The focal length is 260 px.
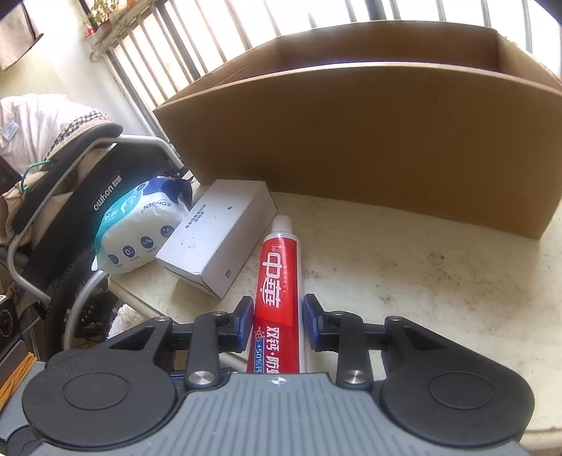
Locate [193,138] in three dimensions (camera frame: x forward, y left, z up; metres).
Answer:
(0.238, 0.085, 0.101)

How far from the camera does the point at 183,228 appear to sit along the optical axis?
0.21 m

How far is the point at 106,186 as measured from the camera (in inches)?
16.98

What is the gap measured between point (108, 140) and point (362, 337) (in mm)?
532

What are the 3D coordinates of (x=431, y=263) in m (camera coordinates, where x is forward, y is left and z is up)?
(0.154, -0.103, -0.017)

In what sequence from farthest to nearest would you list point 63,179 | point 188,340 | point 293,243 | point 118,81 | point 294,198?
1. point 118,81
2. point 63,179
3. point 294,198
4. point 293,243
5. point 188,340

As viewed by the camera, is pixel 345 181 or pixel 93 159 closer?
pixel 345 181

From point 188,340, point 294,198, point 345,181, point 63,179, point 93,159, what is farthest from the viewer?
point 93,159

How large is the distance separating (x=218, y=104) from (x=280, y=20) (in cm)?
65.1

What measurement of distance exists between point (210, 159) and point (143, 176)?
32.9 centimetres

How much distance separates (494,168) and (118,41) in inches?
59.13

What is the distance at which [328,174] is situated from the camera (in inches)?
7.85

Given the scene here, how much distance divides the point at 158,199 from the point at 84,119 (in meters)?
0.38

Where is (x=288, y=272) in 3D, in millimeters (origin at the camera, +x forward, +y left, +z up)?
(133, -5, -17)

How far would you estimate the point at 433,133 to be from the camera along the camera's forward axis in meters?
0.12

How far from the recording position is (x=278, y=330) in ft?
0.38

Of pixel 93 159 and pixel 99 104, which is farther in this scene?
pixel 99 104

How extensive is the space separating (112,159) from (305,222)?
1.442 feet

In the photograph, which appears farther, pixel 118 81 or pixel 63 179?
pixel 118 81

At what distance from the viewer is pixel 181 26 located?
0.69 meters

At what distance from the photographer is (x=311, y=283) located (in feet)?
0.58

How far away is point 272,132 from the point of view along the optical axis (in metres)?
0.19

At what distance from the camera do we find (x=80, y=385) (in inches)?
1.65
